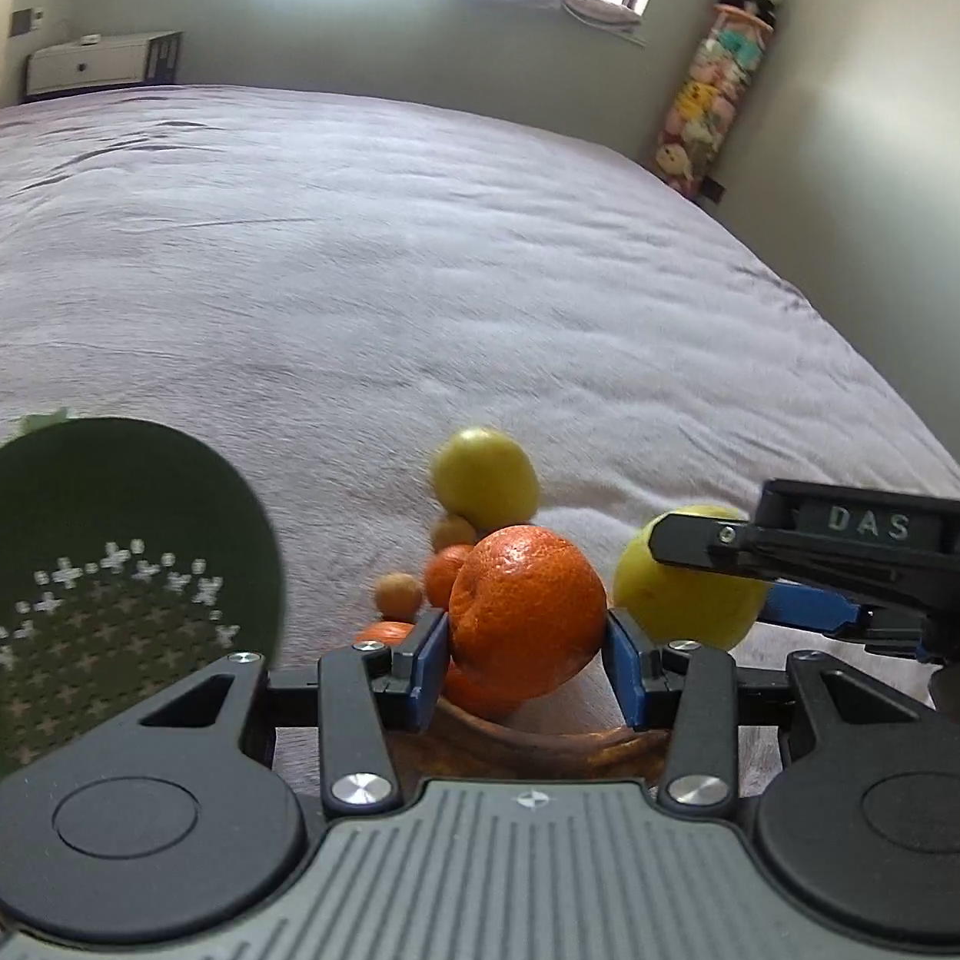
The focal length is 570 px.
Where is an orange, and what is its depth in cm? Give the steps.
Location: (526, 609)
Edge pixels: (456, 662), (587, 561)
Span in pixels = √((587 − 456)² + (662 − 561)²) = 165 px
True span ≈ 4.1 cm
Depth = focal length × true span / span in pixels = 570 × 4.1 / 165 = 14.2 cm
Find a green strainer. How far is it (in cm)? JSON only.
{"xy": [99, 557], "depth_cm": 24.5}
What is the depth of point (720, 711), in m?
0.080
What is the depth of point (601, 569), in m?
0.356
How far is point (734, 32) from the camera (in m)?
1.693
